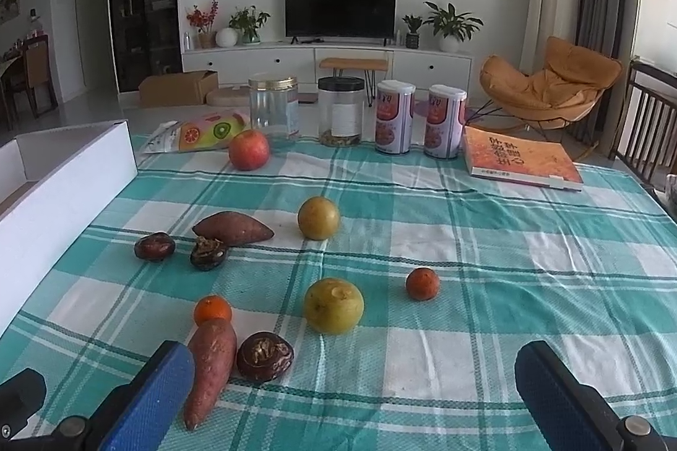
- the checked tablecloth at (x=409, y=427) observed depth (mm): 252
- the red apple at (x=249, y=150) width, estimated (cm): 6.6
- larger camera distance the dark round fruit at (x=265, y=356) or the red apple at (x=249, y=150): red apple
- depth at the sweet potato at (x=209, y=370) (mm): 252
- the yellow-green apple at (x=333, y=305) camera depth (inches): 11.9
